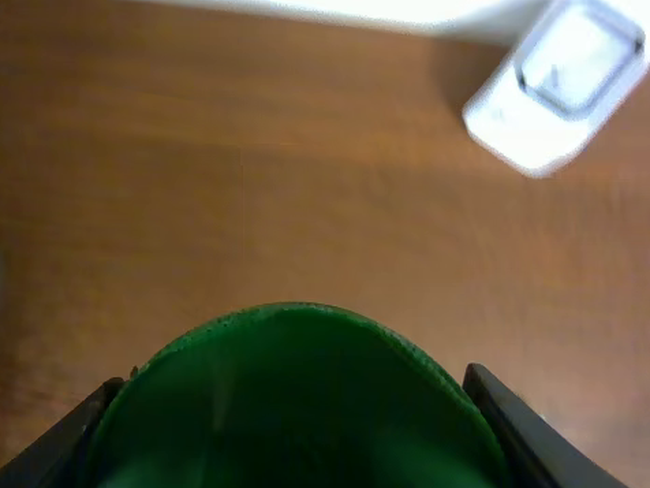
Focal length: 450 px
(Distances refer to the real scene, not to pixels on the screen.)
Distance from the spot at (x=490, y=45) to the spot at (x=593, y=152)? 150 mm
Would the spot at (x=490, y=45) be farther from the viewpoint than the spot at (x=376, y=469)? Answer yes or no. yes
i need the depth for the spot at (x=10, y=298) 391 mm
Distance of the spot at (x=593, y=152) from the lens? 473 mm
Would you say the spot at (x=73, y=443) or the spot at (x=605, y=324) is farther from the camera? the spot at (x=605, y=324)
Give me the range from the camera to the spot at (x=376, y=336). 82 mm
Report the point-to-point distance between the spot at (x=376, y=469) and the spot at (x=376, y=336). 22 mm
